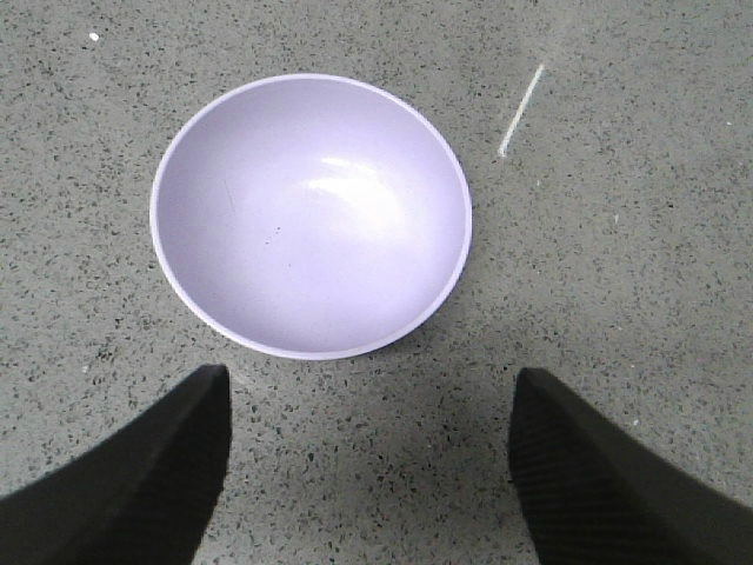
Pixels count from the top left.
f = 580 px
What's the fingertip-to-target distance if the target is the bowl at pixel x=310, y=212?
Approximately 7.3 in

